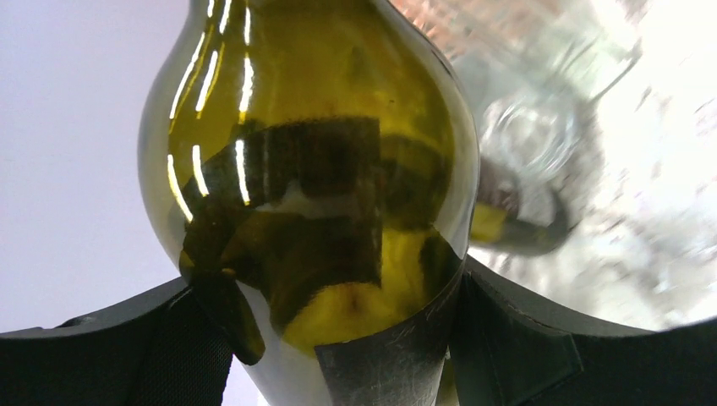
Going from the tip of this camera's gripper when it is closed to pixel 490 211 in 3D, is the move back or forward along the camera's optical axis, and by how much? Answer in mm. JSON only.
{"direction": "forward", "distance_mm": 114}

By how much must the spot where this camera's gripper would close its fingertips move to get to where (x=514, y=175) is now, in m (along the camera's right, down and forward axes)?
(0.127, -0.044, 0.137)

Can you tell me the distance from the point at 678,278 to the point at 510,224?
0.118 meters

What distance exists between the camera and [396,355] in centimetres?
9.7

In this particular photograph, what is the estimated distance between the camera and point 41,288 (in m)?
0.496

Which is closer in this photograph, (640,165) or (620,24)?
(640,165)

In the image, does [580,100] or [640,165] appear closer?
[640,165]

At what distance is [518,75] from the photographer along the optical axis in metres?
0.400

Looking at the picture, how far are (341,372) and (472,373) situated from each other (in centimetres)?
4.1

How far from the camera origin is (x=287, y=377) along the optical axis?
0.326 feet

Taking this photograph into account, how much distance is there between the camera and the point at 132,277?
554mm

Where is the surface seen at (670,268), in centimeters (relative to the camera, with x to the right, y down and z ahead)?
(22.1, 4.4, 26.0)

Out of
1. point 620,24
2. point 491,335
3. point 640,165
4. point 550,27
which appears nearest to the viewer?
point 491,335

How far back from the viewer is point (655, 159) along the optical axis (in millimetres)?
279

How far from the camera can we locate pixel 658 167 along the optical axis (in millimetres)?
277

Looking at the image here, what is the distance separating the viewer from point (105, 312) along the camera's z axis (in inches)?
3.11

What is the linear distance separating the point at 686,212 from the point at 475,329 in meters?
0.254

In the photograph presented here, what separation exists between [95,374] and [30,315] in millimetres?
602

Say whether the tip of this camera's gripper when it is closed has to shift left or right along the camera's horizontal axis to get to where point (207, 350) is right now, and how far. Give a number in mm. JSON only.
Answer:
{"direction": "left", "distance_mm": 38}

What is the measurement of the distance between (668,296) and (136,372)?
1.063 feet

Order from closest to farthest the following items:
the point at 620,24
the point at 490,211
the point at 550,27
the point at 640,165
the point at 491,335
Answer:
the point at 491,335, the point at 490,211, the point at 640,165, the point at 620,24, the point at 550,27

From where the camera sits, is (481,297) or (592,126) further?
(592,126)

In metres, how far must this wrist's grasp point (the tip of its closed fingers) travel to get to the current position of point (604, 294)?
0.252

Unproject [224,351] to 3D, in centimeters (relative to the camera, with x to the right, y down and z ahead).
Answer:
(-4.5, 4.7, 11.9)

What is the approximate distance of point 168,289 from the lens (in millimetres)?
96

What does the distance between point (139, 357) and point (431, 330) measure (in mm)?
70

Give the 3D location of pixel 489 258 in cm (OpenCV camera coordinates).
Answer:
(13.5, 5.4, 38.9)
